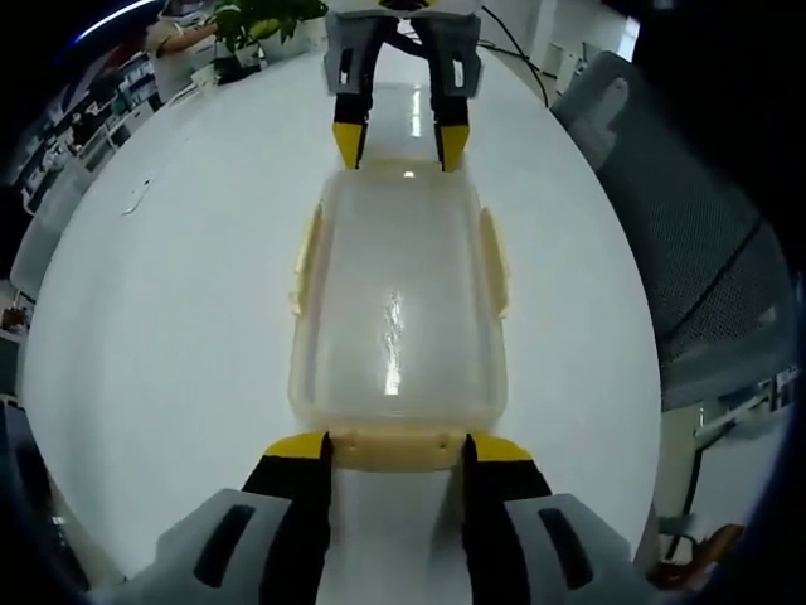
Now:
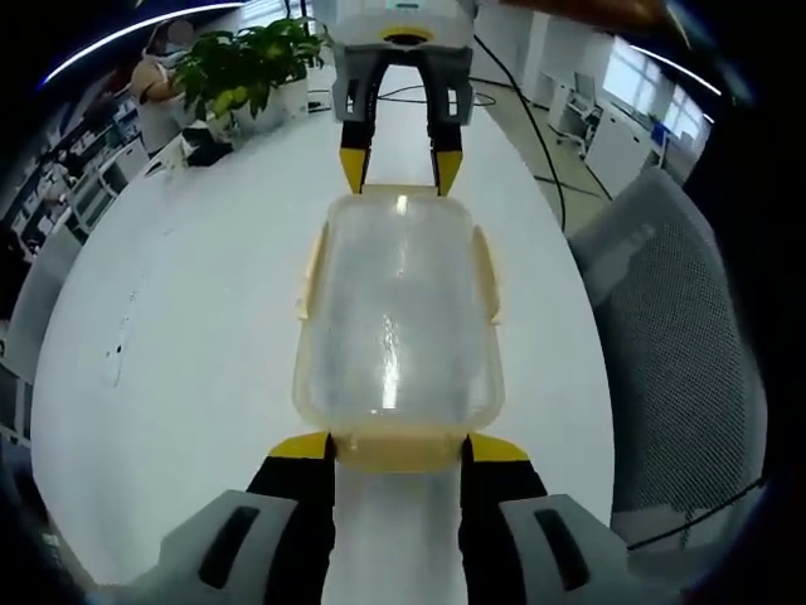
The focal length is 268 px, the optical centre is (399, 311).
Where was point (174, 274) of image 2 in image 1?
[213, 126]
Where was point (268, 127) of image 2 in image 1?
[293, 54]
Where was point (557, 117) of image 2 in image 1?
[565, 84]
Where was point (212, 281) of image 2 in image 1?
[251, 117]
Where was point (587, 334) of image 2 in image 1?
[570, 149]
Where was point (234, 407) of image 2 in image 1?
[260, 163]
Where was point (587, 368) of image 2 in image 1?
[574, 164]
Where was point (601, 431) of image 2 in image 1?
[601, 207]
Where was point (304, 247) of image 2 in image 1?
hidden
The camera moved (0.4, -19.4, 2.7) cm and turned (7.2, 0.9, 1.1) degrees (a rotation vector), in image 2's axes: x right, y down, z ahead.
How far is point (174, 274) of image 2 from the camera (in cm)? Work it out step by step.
Match in image 1: (213, 126)
Lens distortion: too large to triangulate
Depth: about 25.8 cm
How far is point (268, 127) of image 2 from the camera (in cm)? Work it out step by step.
Match in image 1: (293, 54)
Lens distortion: too large to triangulate
Depth: about 46.1 cm
